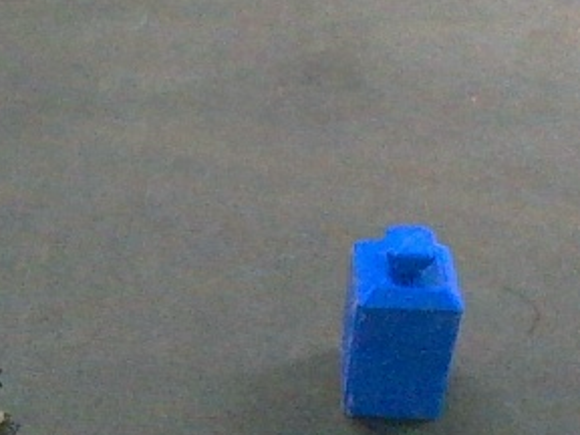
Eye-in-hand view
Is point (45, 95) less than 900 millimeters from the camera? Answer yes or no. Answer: Yes.
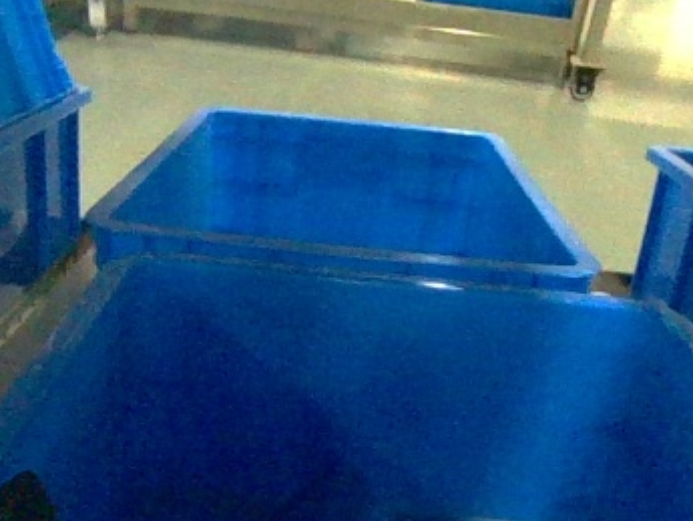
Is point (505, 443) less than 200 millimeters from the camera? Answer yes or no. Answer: No.
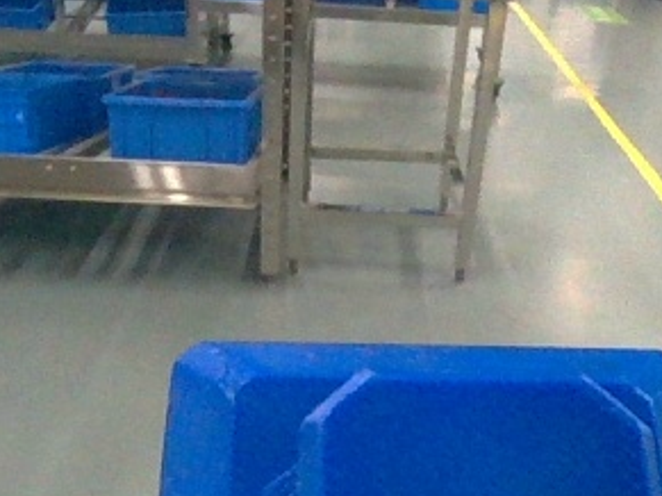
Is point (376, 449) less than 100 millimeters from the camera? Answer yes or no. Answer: Yes.
